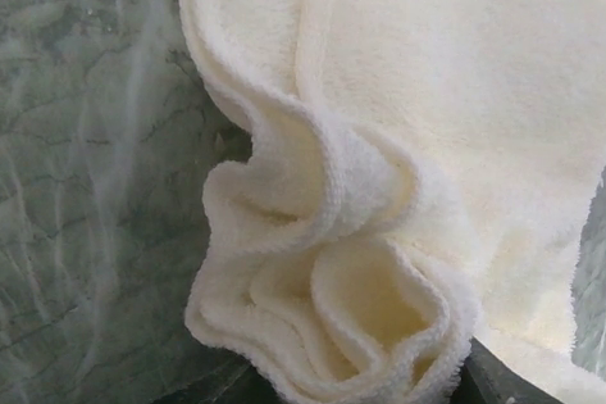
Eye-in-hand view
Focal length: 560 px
1. Is the towel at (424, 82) left or right of the robot hand?
right
2. What's the remaining forward stroke to the towel (centimeters)?
~5.3 cm
